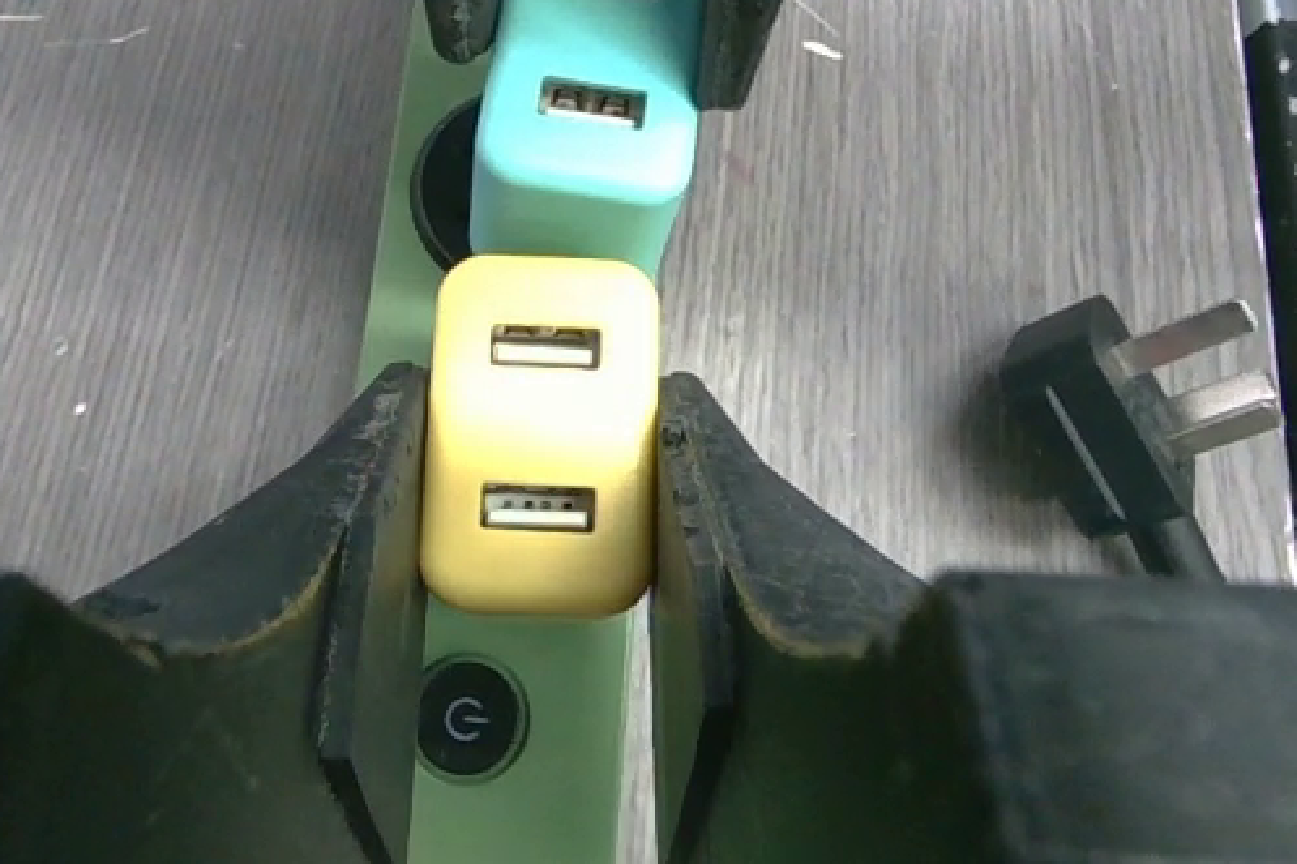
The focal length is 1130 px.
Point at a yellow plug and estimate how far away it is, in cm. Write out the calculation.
Position in the image: (538, 492)
Opposite edges: (534, 615), (549, 260)
Apparent span = √((549 − 534)² + (615 − 260)²) = 355 px
Physical span ≈ 3.9 cm
Distance = focal length × physical span / apparent span = 1130 × 3.9 / 355 = 12.4 cm
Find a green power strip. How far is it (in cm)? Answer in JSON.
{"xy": [523, 826], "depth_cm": 15.2}
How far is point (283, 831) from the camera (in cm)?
6.5
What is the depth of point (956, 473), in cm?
21.0
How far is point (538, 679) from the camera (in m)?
0.16
